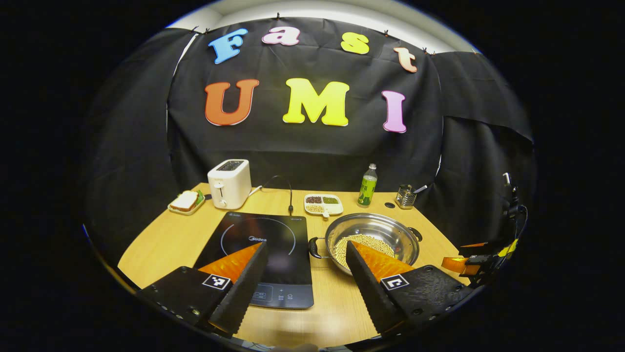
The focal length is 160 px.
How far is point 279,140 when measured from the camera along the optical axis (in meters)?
0.748

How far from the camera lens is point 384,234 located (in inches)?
16.22

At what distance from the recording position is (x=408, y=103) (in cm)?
69.9

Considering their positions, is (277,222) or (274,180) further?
(274,180)

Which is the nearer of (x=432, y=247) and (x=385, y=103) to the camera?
(x=432, y=247)

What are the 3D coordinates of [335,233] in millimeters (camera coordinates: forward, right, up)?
(387, 66, -169)

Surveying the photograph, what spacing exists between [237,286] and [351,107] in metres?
0.863

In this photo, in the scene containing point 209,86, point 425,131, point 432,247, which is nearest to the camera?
point 432,247

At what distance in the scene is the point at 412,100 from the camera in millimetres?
692

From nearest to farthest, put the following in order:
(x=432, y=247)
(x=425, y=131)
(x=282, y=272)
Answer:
(x=282, y=272) → (x=432, y=247) → (x=425, y=131)

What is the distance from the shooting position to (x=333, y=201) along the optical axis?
2.164ft

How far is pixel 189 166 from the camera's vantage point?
71.1 cm

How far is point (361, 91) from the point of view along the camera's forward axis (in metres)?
0.694

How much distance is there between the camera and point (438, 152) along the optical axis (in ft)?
2.629

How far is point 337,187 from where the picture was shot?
876 mm

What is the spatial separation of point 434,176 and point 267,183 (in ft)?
3.615

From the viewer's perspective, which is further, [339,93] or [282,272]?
[339,93]

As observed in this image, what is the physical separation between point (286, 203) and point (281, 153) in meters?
0.295

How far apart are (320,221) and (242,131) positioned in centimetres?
60.4

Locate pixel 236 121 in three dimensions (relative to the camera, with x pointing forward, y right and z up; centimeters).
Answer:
(68.1, -37.8, 32.8)

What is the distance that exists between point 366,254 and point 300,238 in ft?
0.975

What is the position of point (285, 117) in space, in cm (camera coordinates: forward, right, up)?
(71.0, -12.6, 34.0)

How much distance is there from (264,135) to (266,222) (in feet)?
1.643
